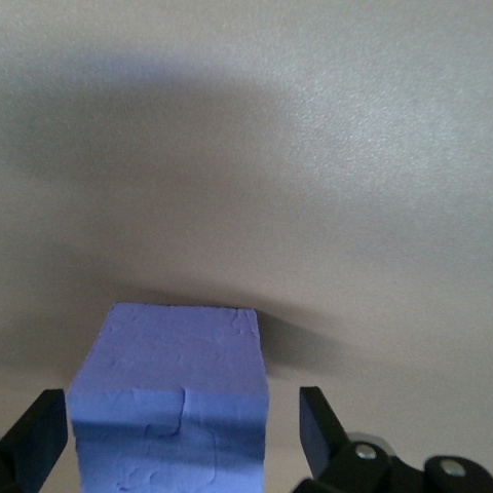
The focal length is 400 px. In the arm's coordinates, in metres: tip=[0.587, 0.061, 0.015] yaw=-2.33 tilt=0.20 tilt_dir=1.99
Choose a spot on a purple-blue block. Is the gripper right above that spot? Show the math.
Purple-blue block: pixel (169, 392)
Going straight down, the gripper lands at: (183, 392)
Error right in the picture ≈ 0.002 m
Error up in the picture ≈ 0.030 m
Picture right, in the arm's axes = (cos(yaw), sin(yaw)) = (cos(-2.33), sin(-2.33)) = (-0.688, -0.725)
Picture up, in the arm's axes = (-sin(yaw), cos(yaw)) = (0.725, -0.688)
Move = error right * picture right + error up * picture up = 0.002 * (-0.688, -0.725) + 0.030 * (0.725, -0.688) = (0.020, -0.022) m
Target = tip + move = (0.587, 0.061) + (0.020, -0.022) = (0.607, 0.039) m
Length of the move = sqrt(0.020^2 + (-0.022)^2) = 0.030 m
Lined up (within 0.02 m)? 0.030 >= 0.02, so no
